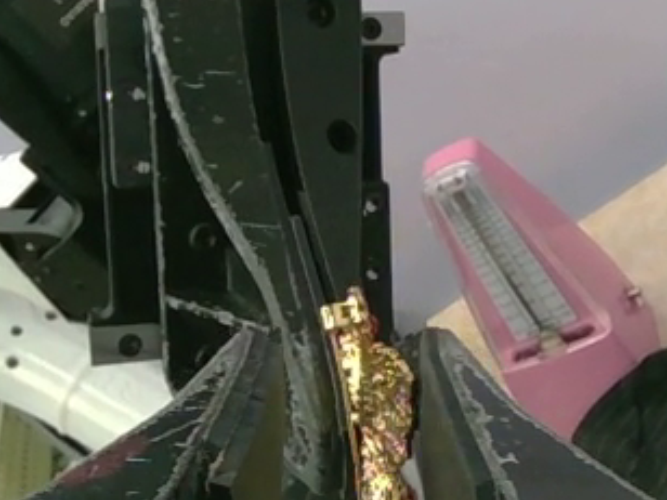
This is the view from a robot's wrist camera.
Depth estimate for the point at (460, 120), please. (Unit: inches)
31.1 inches
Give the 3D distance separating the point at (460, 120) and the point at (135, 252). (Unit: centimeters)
58.3 centimeters
